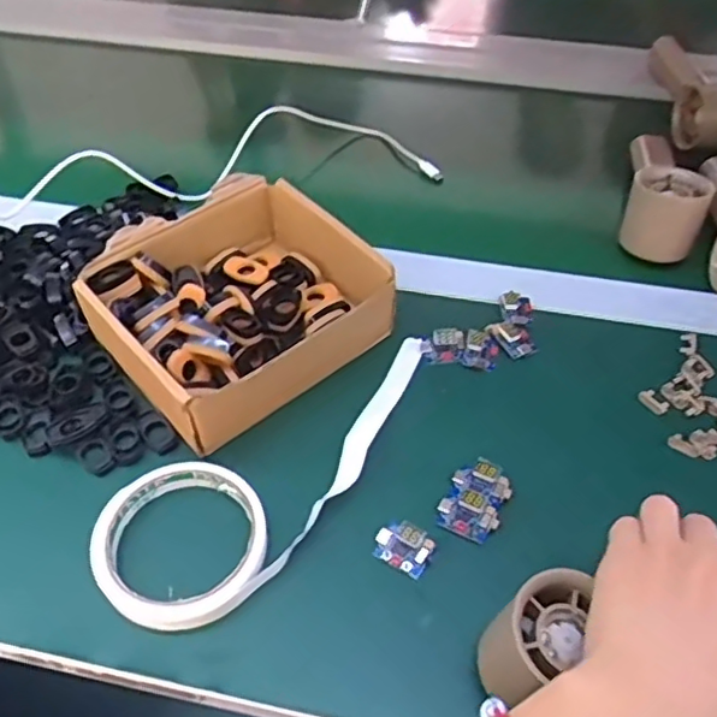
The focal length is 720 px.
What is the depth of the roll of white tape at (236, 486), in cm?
43.4
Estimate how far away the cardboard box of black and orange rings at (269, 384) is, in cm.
49.5
